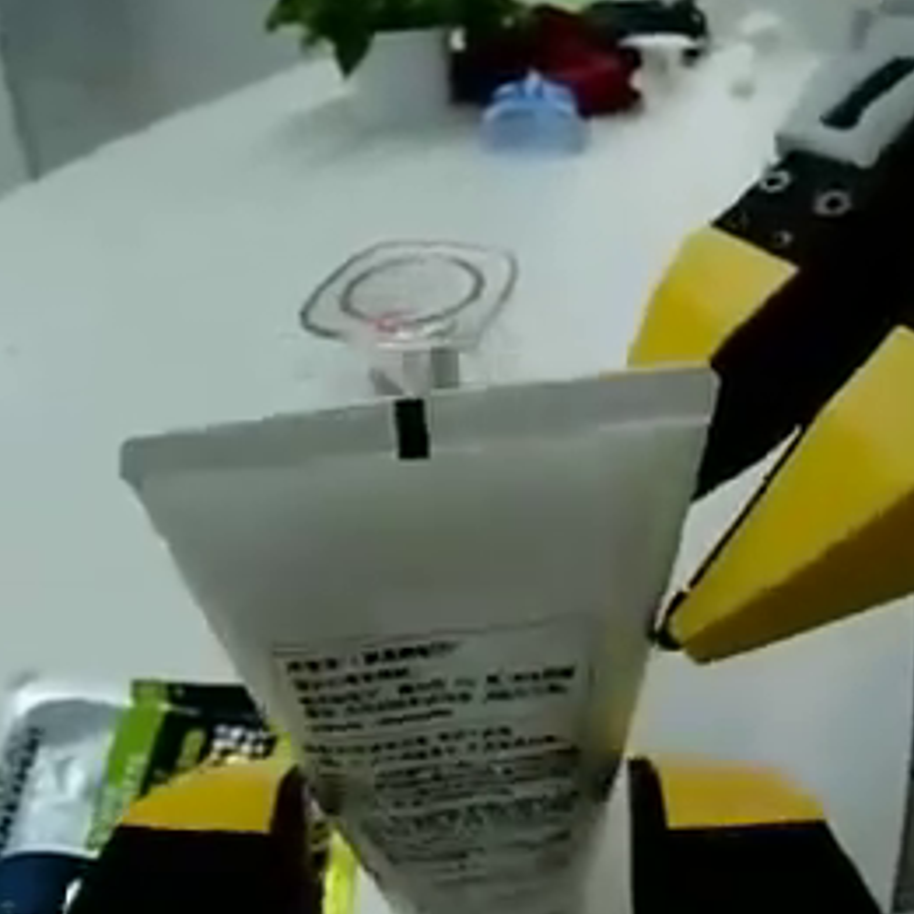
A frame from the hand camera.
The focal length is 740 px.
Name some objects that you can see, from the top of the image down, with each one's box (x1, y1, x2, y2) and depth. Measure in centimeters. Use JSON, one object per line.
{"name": "dark red cloth", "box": [455, 7, 641, 116], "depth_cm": 86.1}
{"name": "blue plastic object", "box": [480, 74, 588, 154], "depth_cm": 73.4}
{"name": "clear plastic container", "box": [301, 242, 515, 396], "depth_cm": 13.6}

